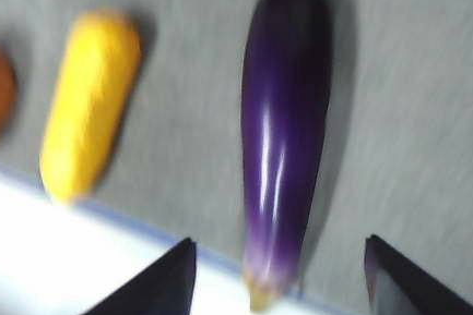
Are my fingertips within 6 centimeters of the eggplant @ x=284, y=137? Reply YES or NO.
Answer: NO
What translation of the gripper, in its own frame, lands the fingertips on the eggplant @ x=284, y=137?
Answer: right by 0.2 centimeters, down by 2.2 centimeters and forward by 13.4 centimeters
